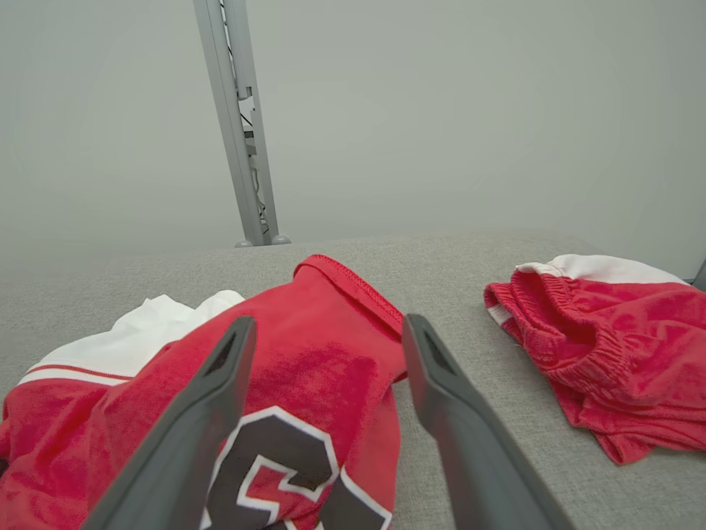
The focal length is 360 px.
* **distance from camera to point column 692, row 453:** 18.7 cm
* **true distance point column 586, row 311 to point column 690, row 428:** 8.2 cm
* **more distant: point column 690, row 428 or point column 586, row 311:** point column 586, row 311
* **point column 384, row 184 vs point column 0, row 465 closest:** point column 0, row 465
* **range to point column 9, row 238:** 63.8 cm
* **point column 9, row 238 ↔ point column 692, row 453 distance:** 96.3 cm
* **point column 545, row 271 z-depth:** 25.0 cm
